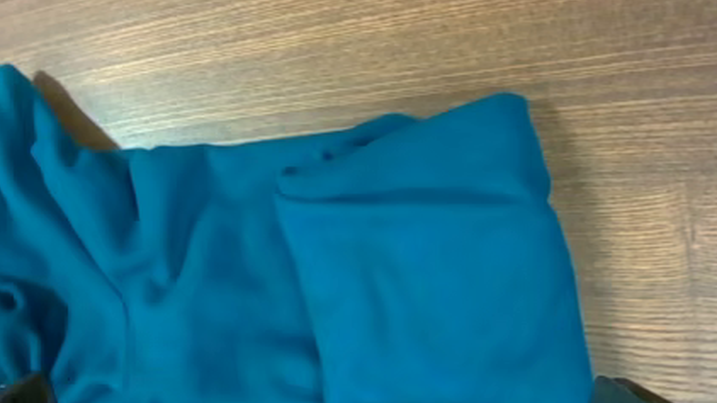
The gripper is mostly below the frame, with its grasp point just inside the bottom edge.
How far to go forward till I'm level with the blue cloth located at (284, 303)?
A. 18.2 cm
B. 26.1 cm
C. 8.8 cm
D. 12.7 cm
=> A
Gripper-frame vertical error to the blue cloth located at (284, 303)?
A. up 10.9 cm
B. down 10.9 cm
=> B
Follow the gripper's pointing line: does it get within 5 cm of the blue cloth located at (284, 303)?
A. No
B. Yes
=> A
